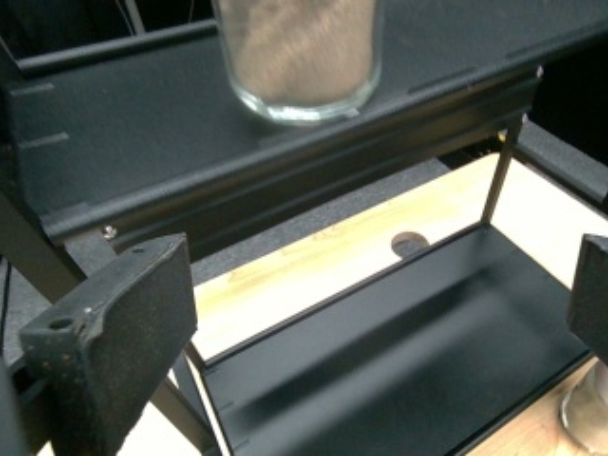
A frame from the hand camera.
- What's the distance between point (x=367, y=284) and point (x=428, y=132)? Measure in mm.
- 194 mm
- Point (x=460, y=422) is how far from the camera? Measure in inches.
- 13.3 in
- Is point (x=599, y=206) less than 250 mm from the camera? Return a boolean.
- False
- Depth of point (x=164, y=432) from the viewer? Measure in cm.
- 37.3 cm
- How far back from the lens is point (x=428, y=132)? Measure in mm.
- 308 mm
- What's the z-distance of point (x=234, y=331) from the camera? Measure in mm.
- 437 mm
